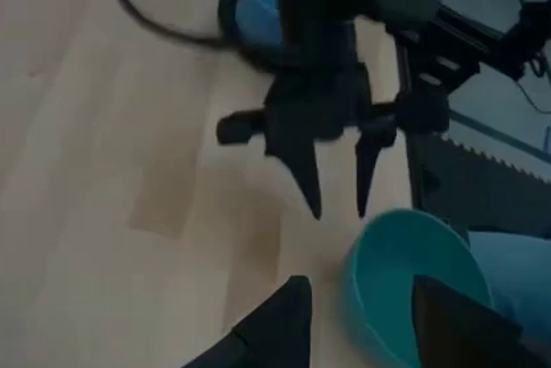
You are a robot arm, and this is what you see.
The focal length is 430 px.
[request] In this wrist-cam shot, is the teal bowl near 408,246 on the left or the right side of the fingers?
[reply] right
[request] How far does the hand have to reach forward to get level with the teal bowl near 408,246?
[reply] approximately 293mm
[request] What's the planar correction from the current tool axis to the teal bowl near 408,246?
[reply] right: 71mm / down: 114mm
